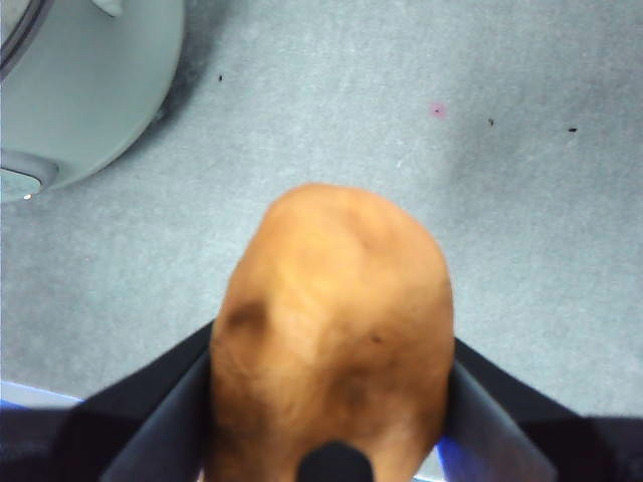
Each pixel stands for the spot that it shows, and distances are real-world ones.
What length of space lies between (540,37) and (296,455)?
33.0 centimetres

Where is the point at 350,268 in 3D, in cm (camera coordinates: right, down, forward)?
(0.4, 0.5, 8.5)

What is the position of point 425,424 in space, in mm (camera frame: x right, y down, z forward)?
(20, 38, 94)

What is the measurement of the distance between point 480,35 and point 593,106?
9.1cm

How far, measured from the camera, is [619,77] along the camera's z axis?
1.009ft

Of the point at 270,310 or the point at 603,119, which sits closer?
the point at 270,310

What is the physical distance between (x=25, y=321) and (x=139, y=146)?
16.3cm

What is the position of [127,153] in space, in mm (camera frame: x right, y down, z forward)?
(-155, -66, 348)

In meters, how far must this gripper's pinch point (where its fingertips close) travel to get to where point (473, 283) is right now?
0.208

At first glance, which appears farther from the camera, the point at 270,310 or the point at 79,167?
the point at 79,167

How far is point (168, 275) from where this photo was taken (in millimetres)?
342

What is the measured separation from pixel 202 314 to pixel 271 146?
0.136 metres

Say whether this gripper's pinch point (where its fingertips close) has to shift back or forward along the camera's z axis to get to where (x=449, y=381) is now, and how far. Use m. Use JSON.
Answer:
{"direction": "back", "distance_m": 0.030}

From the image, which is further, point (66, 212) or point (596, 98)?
point (66, 212)

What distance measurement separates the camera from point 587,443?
62 millimetres

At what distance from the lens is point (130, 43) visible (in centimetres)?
26.3

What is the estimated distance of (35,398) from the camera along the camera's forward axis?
1.151 ft

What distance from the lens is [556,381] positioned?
1.012 ft

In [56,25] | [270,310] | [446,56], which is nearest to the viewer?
[270,310]

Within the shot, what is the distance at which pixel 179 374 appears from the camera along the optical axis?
9.3 centimetres

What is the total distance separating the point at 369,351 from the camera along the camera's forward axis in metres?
0.084

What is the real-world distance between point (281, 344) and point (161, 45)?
274 millimetres

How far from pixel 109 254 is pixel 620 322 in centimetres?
36.8

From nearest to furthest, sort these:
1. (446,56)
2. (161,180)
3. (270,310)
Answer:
(270,310) → (446,56) → (161,180)

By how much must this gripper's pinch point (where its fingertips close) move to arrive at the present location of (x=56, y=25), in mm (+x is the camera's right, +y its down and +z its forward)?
(-130, -128, 82)

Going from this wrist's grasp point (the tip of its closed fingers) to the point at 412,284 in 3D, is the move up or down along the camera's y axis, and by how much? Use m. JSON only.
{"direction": "up", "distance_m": 0.017}

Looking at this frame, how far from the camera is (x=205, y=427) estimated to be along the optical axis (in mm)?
106
